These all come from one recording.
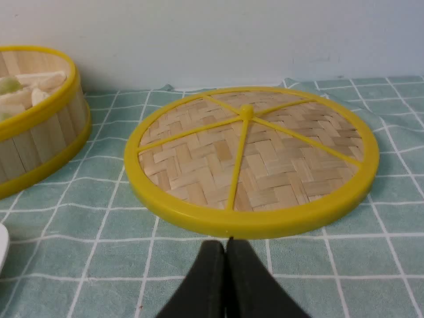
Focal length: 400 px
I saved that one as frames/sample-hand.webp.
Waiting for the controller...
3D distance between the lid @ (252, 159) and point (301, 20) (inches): 8.6
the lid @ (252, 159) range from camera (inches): 14.2
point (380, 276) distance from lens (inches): 11.1
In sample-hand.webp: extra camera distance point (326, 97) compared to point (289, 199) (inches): 6.6
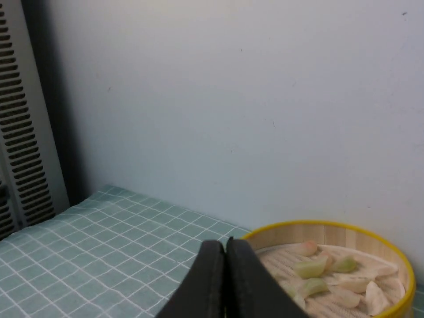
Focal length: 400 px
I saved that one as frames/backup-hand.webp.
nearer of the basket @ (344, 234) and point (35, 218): basket @ (344, 234)
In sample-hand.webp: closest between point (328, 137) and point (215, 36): point (328, 137)
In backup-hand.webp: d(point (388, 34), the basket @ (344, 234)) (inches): 11.8
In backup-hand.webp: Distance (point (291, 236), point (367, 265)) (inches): 4.8
